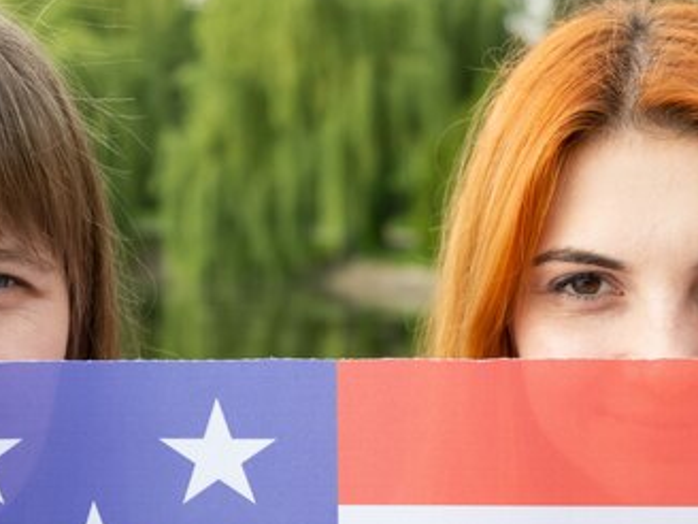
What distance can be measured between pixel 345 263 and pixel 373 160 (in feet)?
10.2

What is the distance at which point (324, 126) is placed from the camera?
1866 cm

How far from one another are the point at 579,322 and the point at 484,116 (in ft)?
2.44

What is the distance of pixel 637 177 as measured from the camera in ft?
6.48

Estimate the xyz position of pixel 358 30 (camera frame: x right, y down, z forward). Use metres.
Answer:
(0.11, -2.80, 18.80)

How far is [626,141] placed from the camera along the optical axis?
2.03m

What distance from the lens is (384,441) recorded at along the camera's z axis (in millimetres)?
1454

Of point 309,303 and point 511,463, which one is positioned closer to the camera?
point 511,463

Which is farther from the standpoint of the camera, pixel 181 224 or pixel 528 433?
pixel 181 224

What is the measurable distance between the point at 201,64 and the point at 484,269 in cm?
1826

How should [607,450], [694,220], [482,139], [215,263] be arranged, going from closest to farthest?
[607,450] < [694,220] < [482,139] < [215,263]

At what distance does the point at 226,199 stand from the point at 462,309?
16254mm

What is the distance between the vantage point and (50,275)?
197 cm

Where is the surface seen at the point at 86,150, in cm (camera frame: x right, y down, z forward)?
(-38, -16, 222)

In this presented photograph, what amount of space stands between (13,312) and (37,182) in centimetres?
21

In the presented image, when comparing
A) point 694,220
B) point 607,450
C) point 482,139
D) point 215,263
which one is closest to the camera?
point 607,450

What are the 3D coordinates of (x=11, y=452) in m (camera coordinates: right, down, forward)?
(-0.32, 0.18, 1.45)

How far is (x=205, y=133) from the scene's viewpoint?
18573mm

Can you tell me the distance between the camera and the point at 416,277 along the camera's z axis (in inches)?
855

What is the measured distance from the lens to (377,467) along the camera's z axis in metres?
1.46

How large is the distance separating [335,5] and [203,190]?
2808mm

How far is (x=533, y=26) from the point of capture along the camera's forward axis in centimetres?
1990

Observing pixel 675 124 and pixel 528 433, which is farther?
pixel 675 124
